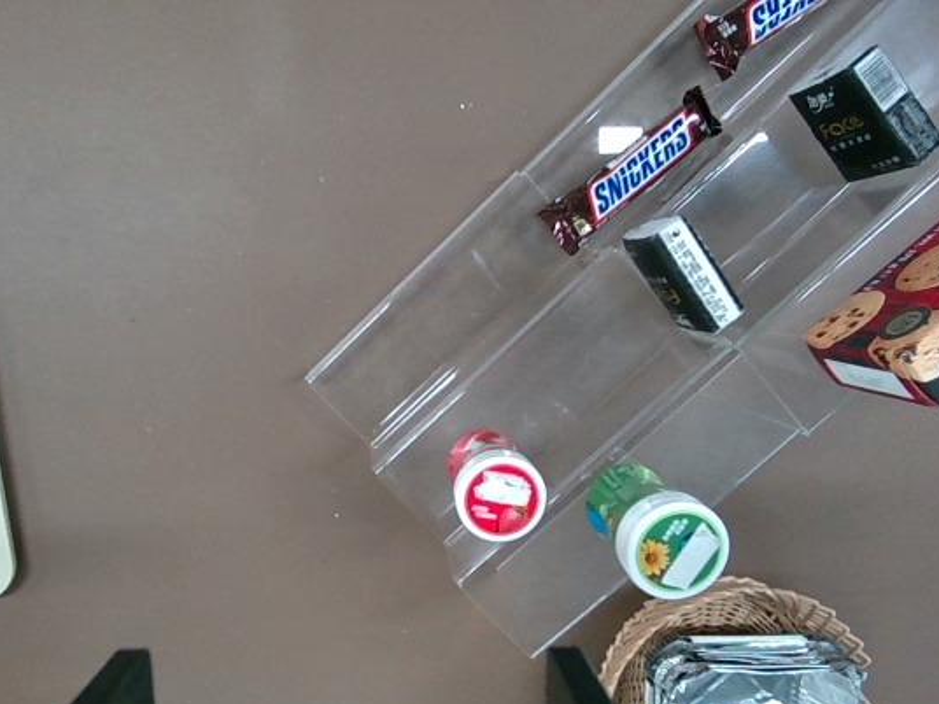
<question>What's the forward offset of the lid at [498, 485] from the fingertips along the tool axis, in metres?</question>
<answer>0.25 m</answer>
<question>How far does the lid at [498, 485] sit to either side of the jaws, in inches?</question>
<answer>right: 3 in</answer>
